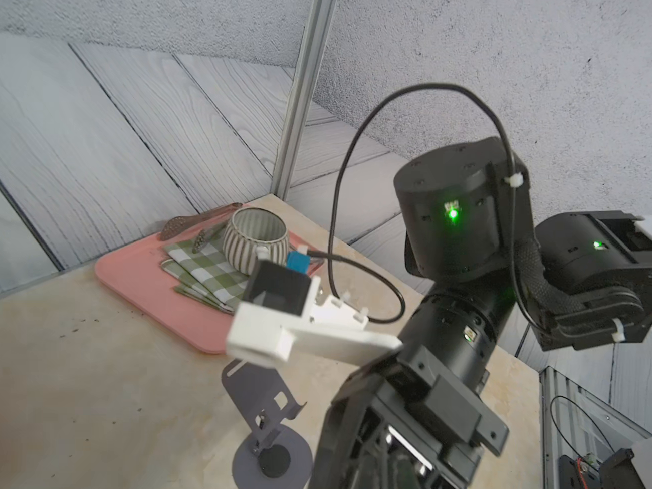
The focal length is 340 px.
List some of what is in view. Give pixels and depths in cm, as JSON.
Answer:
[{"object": "pink tray", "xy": [143, 286], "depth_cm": 48.4}]

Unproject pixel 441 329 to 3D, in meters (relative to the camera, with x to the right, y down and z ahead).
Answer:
(0.065, 0.045, 0.177)

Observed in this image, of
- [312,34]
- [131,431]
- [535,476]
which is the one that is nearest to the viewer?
[131,431]

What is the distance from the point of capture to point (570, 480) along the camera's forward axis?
1.397 feet

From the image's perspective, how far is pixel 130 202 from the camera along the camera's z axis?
0.54m

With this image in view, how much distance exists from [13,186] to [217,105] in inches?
10.89

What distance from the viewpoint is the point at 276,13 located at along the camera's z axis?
60.8cm

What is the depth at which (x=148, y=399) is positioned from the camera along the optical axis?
0.38 meters

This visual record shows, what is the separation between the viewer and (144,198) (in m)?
0.55

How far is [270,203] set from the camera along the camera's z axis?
76.0 centimetres

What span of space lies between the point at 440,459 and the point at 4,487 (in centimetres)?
36.5

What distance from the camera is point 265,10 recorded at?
1.928ft

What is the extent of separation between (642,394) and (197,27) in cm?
97.9

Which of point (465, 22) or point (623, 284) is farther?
point (465, 22)

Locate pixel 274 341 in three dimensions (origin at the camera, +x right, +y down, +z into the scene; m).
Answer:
(-0.022, 0.042, 0.154)

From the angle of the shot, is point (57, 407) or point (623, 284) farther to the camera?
point (57, 407)

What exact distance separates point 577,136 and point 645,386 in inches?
19.20

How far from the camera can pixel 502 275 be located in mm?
195
